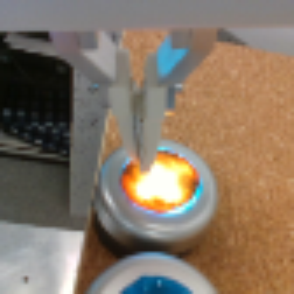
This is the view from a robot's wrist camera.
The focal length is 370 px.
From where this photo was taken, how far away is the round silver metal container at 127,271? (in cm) Approx. 16 centimetres
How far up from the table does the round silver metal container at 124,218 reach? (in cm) Approx. 4 centimetres
